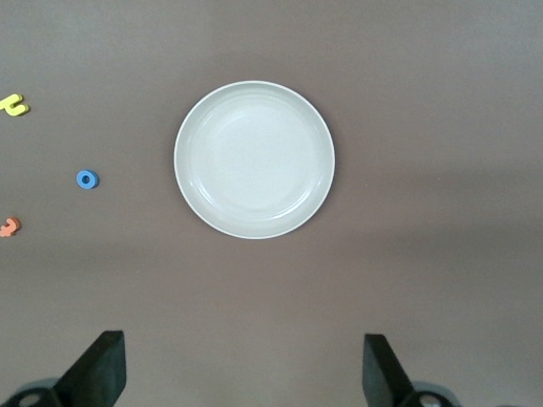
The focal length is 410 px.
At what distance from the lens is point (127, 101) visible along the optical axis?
0.51 meters

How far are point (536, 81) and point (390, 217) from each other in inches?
9.48

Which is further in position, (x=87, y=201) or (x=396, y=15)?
(x=87, y=201)

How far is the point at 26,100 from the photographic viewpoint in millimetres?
514

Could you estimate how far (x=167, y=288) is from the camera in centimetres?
58.2

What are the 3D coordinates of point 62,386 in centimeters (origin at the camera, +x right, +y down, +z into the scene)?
(-5.9, 5.2, 11.5)

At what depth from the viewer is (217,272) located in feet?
1.87

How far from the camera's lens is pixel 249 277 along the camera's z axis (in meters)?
0.57

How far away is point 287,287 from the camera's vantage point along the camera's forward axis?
57.4 centimetres

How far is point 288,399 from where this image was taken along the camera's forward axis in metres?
0.63

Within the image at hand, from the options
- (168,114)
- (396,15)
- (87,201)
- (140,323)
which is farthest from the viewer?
(140,323)

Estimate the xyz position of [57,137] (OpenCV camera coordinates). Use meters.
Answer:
(-0.279, -0.086, 0.526)

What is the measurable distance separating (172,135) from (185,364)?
0.34 m

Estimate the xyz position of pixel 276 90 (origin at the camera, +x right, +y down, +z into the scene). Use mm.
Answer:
(6, -134, 481)

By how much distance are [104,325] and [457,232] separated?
52.0 cm

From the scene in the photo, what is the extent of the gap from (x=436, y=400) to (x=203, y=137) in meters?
0.45

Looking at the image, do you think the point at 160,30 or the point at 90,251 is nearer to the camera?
the point at 160,30

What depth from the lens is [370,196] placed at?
1.744 feet

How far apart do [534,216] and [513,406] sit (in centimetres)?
30.2

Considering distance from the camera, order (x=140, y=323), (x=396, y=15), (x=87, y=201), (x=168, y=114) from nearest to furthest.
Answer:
1. (x=396, y=15)
2. (x=168, y=114)
3. (x=87, y=201)
4. (x=140, y=323)

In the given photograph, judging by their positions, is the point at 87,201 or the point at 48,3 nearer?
the point at 48,3

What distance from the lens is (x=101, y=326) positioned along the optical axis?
60.6cm

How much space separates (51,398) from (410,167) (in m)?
0.48
